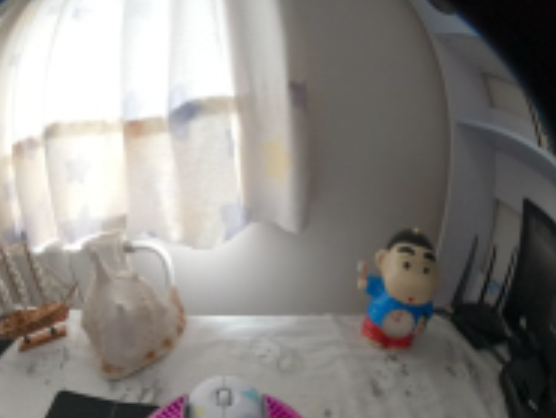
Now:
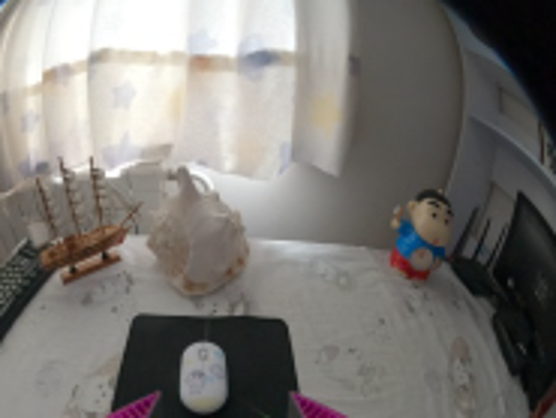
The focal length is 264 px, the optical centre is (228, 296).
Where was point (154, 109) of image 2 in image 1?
[109, 180]
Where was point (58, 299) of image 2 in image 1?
[12, 364]
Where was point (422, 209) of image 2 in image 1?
[391, 259]
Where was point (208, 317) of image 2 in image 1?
[117, 401]
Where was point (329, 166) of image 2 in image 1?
[287, 223]
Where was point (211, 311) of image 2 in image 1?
[122, 395]
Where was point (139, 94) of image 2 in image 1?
[92, 166]
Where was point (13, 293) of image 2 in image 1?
out of view
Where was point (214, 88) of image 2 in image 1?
[150, 154]
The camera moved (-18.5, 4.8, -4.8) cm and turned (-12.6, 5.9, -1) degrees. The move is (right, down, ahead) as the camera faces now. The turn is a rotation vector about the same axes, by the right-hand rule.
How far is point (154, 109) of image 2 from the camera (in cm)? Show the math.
Match in image 1: (109, 180)
Lens distortion: too large to triangulate
Estimated depth ≈ 55.1 cm
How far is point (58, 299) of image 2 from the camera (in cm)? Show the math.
Match in image 1: (12, 364)
Lens distortion: too large to triangulate
Estimated depth ≈ 41.8 cm
